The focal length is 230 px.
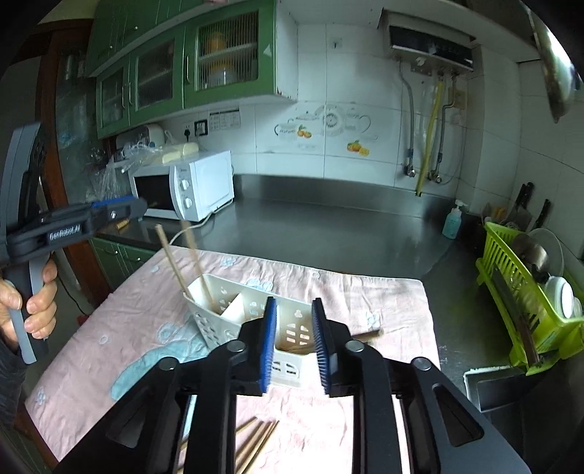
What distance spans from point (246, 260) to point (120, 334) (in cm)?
39.0

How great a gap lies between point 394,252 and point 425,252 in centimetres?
12.6

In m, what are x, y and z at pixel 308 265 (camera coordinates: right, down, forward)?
(0.047, 0.047, 0.617)

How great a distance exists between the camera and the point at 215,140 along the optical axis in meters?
1.019

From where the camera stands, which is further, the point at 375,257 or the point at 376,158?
the point at 376,158

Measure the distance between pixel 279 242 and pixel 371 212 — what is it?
488 millimetres

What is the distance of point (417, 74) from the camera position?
62.2 cm

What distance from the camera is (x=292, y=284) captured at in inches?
20.92

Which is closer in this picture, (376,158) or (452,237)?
(452,237)

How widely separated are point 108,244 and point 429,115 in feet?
5.261

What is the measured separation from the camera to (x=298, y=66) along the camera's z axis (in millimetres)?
742

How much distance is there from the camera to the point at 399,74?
647 millimetres

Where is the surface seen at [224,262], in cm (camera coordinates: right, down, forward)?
(-18.5, 3.9, 60.5)

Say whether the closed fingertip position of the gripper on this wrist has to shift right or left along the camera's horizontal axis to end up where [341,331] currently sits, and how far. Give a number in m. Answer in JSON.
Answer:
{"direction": "right", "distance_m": 0.020}

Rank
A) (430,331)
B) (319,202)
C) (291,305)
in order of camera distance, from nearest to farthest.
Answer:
(291,305) → (430,331) → (319,202)

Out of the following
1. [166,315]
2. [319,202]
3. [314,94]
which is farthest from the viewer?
[319,202]

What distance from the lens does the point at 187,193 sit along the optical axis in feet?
2.569

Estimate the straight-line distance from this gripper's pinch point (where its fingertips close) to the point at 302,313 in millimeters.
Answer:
172

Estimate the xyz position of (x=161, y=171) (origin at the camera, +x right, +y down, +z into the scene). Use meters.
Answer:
(-0.530, -0.315, 0.770)

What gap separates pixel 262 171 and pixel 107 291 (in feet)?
4.118

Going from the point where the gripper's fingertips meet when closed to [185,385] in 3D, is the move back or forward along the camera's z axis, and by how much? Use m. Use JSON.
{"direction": "back", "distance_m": 0.073}

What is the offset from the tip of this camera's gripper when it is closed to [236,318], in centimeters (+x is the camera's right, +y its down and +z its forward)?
(-8.2, 6.7, 18.7)

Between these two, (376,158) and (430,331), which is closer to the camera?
(430,331)

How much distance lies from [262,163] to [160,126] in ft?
2.121

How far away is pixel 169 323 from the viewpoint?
0.411 meters

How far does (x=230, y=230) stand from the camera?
793 millimetres

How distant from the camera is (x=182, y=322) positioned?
16.40 inches
